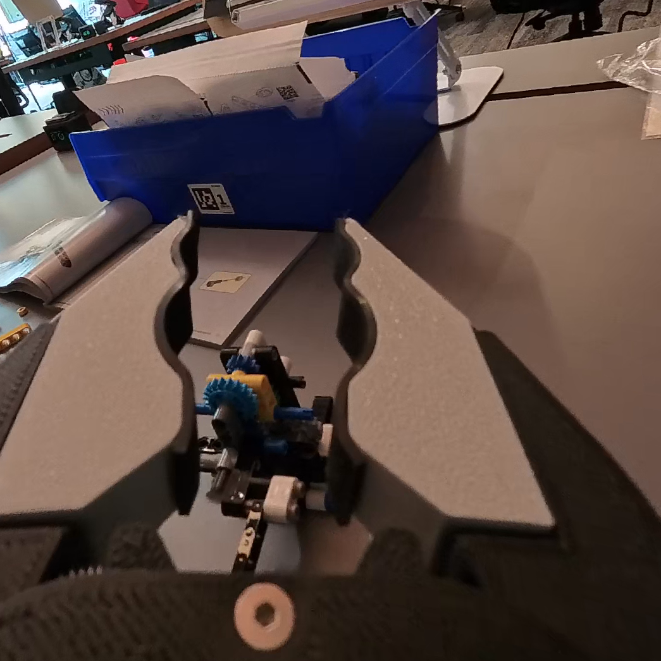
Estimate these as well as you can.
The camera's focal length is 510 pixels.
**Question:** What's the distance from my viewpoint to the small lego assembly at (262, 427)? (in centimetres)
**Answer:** 20.7

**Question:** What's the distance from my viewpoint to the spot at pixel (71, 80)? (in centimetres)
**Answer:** 299.8

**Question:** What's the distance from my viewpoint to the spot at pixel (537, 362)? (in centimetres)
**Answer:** 24.7

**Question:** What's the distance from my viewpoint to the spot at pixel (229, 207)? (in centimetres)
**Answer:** 40.8

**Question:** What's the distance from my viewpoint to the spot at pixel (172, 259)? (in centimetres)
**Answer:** 10.7

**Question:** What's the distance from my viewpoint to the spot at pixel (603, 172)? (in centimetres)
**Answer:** 35.5

